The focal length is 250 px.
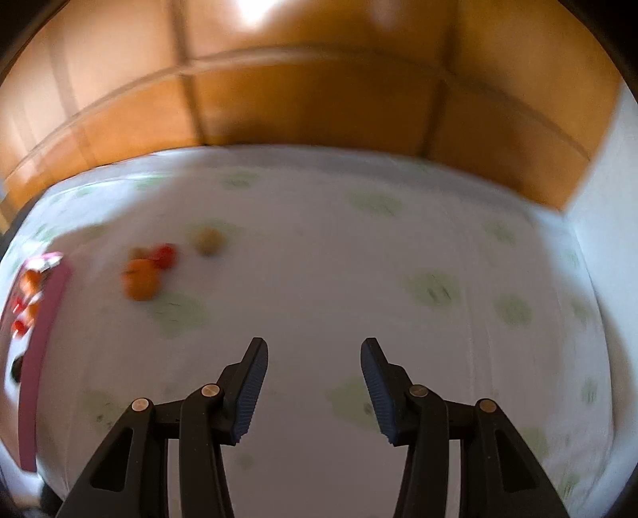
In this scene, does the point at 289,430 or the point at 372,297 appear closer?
the point at 289,430

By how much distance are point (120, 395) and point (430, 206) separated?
15.45 inches

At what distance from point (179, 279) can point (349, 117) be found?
312 mm

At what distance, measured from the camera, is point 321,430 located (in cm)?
14.8

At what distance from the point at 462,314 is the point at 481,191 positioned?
0.782 feet

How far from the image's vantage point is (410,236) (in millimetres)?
246

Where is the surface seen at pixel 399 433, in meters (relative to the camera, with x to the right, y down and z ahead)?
(0.026, 0.048, 0.061)

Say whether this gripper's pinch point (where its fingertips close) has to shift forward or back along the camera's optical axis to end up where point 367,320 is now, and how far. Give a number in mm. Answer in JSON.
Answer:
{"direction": "forward", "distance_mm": 66}

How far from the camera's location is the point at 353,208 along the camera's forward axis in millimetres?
266

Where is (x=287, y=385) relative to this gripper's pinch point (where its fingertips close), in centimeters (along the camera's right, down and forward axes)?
(-2.0, 4.1, 3.6)

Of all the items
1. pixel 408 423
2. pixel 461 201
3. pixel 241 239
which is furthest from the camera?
pixel 461 201

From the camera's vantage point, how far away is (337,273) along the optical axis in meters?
0.219

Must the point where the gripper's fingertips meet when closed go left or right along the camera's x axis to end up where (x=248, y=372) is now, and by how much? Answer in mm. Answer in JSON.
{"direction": "left", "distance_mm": 25}

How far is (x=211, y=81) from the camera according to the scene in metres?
0.263

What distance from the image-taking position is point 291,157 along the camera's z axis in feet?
1.050

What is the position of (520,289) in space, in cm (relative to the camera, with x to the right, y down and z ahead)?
(24.5, 1.3, 21.3)

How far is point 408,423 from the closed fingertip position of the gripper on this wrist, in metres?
0.072

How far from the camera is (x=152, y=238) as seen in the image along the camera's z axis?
23.9 centimetres

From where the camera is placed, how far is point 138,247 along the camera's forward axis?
0.231 metres

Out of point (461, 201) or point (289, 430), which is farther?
point (461, 201)

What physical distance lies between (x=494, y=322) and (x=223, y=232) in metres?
0.295

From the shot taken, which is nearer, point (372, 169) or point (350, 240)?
point (350, 240)

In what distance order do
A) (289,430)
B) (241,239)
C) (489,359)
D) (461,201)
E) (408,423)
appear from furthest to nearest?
(461,201)
(241,239)
(489,359)
(289,430)
(408,423)

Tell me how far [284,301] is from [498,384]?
210 millimetres

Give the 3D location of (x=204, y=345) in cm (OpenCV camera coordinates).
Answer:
(-8.8, 5.4, 17.9)

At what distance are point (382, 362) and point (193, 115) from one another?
17.71 inches

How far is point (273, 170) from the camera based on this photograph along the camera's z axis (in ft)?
0.996
